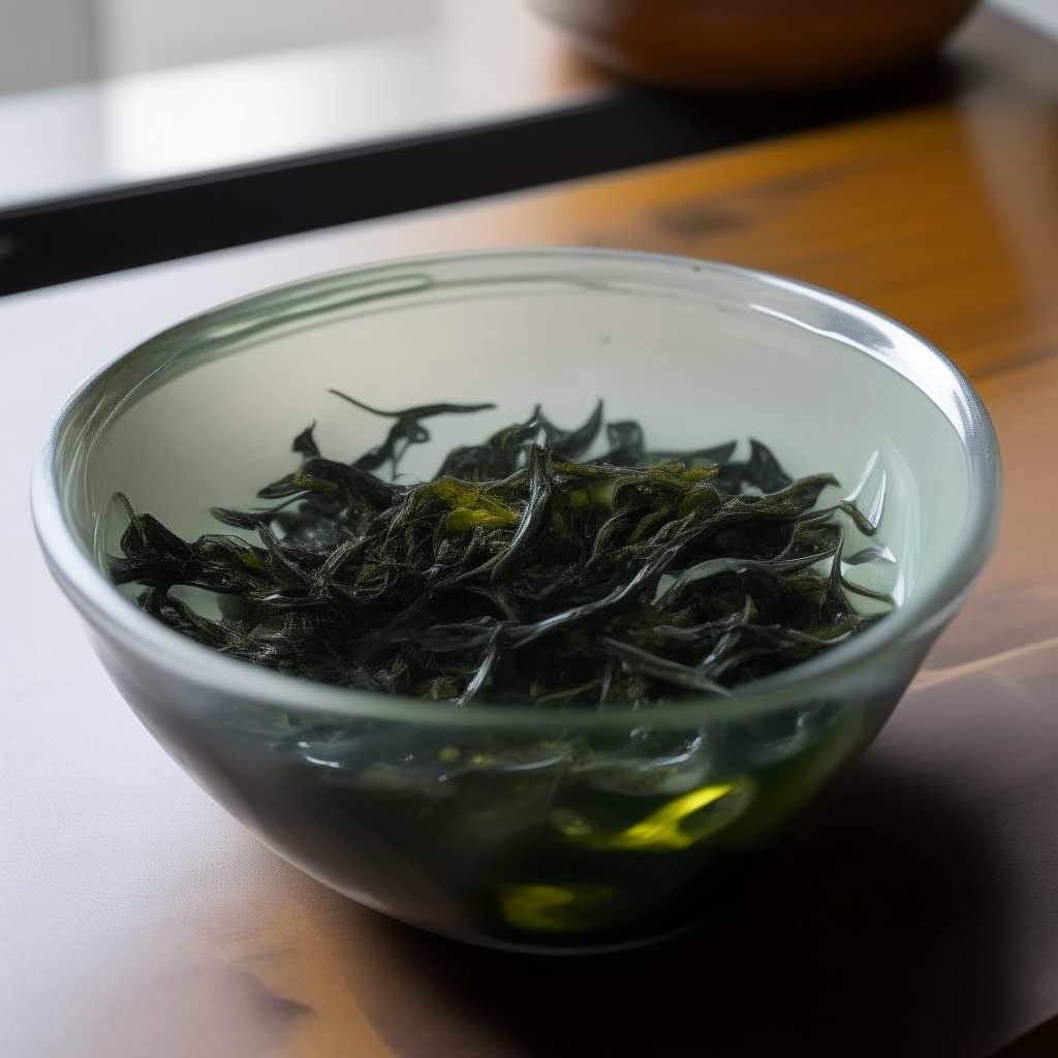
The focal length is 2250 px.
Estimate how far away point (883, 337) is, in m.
0.34
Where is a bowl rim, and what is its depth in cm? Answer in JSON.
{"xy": [424, 712], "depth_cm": 25.1}
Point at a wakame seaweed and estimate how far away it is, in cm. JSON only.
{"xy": [518, 570], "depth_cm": 30.7}
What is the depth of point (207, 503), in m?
0.35
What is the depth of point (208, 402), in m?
0.35
